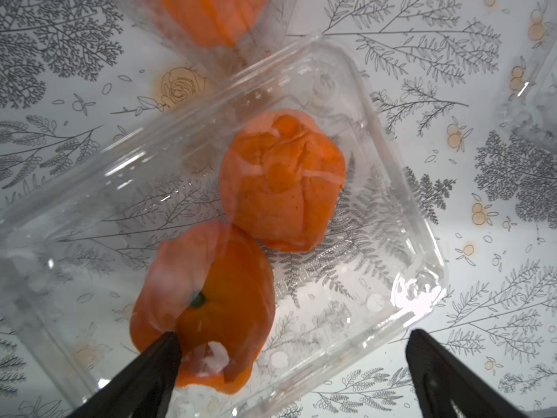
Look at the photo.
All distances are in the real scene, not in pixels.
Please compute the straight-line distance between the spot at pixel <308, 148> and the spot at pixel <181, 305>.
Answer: 8.2 cm
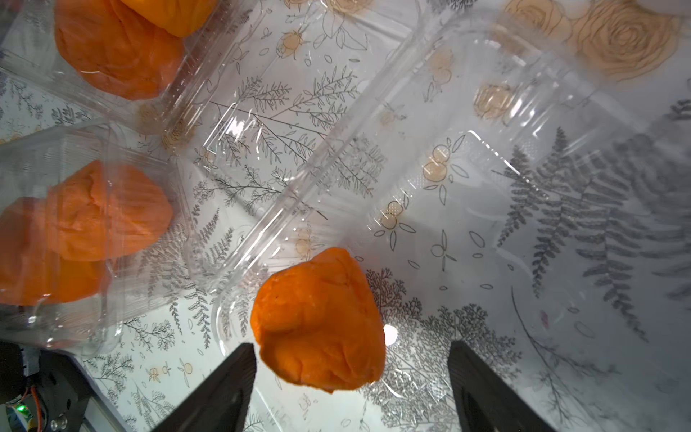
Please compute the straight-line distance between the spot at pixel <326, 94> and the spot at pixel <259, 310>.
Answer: 13.3 cm
